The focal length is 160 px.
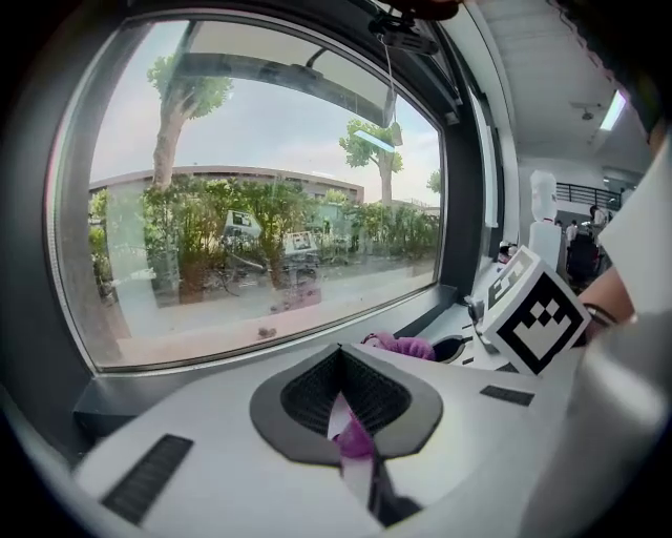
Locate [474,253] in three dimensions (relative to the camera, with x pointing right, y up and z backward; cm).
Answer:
(43.2, 4.4, -41.5)

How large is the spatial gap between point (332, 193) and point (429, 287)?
426 mm

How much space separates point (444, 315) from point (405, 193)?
353 millimetres

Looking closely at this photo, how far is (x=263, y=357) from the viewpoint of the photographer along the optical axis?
0.188 m

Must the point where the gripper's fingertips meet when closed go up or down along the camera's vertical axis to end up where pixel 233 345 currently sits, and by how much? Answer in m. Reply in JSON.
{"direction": "down", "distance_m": 0.061}

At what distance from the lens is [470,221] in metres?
0.411

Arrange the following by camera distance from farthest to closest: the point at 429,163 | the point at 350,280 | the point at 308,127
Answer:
the point at 429,163 → the point at 350,280 → the point at 308,127

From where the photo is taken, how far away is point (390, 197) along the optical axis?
0.335 meters

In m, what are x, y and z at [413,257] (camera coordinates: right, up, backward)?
(0.212, 0.028, -0.425)

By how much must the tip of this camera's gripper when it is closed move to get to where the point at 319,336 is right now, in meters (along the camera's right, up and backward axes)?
(-0.038, -0.058, -0.133)

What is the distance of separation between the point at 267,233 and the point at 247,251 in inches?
1.46

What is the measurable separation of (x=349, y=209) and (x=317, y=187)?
7.1 cm

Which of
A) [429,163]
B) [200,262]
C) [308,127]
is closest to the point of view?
[200,262]

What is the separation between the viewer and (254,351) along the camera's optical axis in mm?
198

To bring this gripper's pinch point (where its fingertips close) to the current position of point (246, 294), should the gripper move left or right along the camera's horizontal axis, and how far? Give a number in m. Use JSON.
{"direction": "left", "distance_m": 0.140}

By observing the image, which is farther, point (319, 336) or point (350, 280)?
point (350, 280)

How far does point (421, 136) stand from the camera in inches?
14.46

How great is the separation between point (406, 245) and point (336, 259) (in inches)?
8.75

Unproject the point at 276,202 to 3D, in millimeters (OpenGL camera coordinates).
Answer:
(-88, 93, -209)

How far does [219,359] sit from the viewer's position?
0.169 metres

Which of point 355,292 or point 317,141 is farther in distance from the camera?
point 355,292

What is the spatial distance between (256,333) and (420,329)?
33.2 cm

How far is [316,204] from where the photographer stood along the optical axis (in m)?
0.243

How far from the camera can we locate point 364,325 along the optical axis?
0.921 ft

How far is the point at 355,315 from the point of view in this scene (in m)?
0.308

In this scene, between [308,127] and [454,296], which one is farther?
[454,296]

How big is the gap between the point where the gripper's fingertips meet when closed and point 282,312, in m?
0.163
